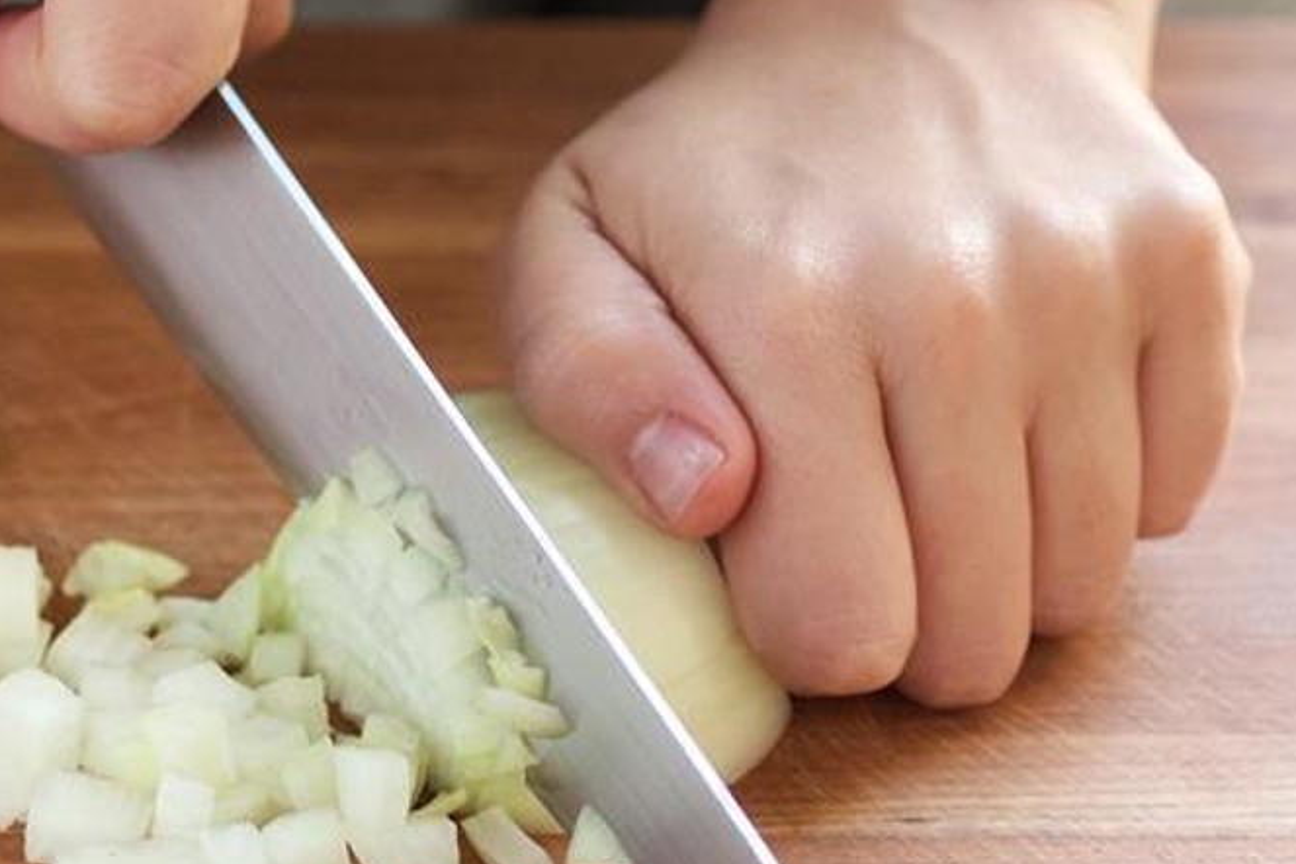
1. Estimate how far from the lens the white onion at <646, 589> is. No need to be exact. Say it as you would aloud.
twenty-eight inches
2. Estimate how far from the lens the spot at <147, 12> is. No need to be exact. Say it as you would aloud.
twenty-eight inches
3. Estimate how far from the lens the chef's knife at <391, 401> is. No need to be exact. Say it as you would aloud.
twenty-eight inches
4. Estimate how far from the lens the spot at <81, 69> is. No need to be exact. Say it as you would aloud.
twenty-eight inches
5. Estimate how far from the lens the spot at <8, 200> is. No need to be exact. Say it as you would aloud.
thirty-two inches
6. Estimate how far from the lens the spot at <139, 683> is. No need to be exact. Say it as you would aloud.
twenty-eight inches
